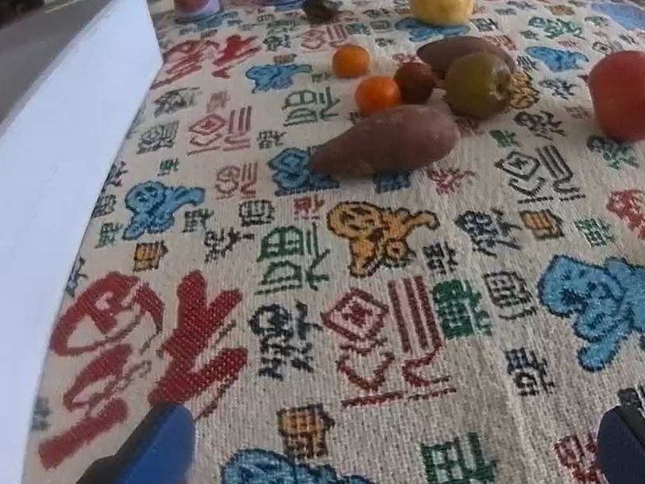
Where would you grab the red apple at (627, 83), its left or right side, to pull it in toward the middle of the image?
left
Sliding the red apple toward the reddish-brown sweet potato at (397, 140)? Push it right or left, as the camera sees it?
left
